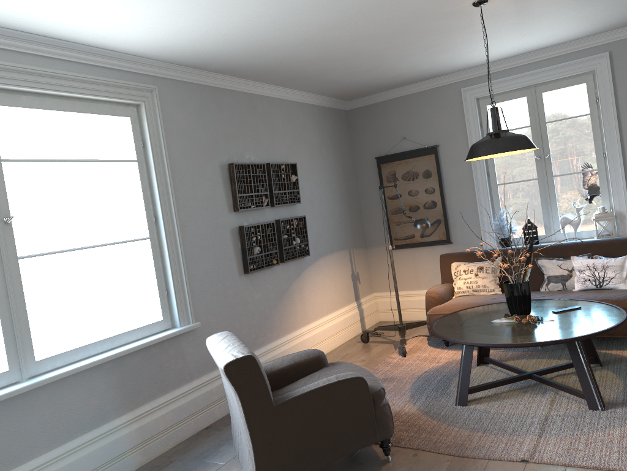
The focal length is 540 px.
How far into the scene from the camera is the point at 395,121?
642 cm

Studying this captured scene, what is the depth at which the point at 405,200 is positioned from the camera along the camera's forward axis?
21.1ft

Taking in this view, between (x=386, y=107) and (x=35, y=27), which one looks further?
(x=386, y=107)

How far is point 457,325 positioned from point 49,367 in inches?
107

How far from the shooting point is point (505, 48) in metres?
5.22

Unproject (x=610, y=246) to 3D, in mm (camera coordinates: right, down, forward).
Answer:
(2667, 133, 4871)

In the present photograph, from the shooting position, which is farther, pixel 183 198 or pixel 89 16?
pixel 183 198

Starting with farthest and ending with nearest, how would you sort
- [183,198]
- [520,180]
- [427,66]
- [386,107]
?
[386,107]
[520,180]
[427,66]
[183,198]

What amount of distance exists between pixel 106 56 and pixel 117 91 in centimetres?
24

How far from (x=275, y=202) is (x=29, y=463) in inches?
114

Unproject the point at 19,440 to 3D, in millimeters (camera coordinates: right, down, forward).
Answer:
(-1590, 1123, 2934)

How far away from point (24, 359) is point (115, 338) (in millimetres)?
615

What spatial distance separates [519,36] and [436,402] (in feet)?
10.7

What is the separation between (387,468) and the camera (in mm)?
3007

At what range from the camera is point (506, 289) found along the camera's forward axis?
388cm

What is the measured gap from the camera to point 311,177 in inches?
230

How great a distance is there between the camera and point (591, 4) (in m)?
4.24

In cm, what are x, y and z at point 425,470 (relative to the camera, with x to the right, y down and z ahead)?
(60, 128, 292)

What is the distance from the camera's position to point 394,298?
6647 mm

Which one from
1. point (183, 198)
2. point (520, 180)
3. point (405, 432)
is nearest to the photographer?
point (405, 432)

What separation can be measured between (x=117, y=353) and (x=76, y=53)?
1.93m

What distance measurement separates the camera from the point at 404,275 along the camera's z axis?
658cm

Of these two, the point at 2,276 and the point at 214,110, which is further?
the point at 214,110
